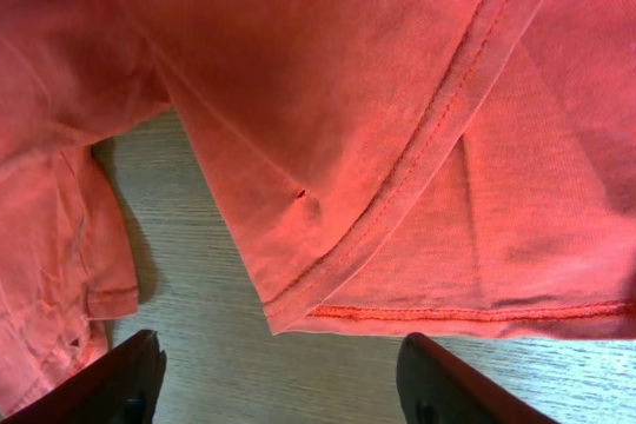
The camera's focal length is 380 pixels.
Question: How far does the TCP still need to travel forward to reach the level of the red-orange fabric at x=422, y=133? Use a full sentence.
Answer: To be level with the red-orange fabric at x=422, y=133, the gripper must still advance 2.8in.

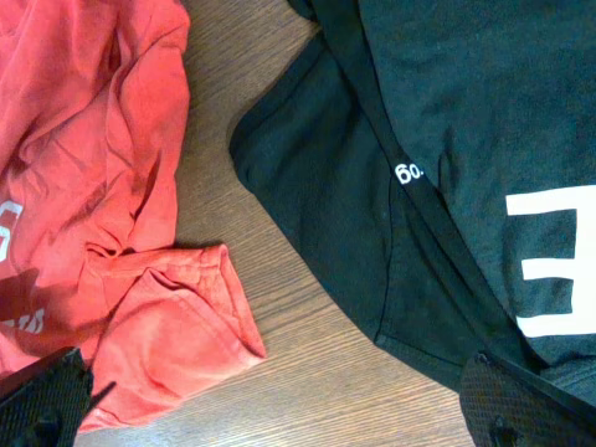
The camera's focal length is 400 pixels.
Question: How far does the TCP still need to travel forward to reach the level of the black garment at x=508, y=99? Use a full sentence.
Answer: To be level with the black garment at x=508, y=99, the gripper must still advance 5.9in.

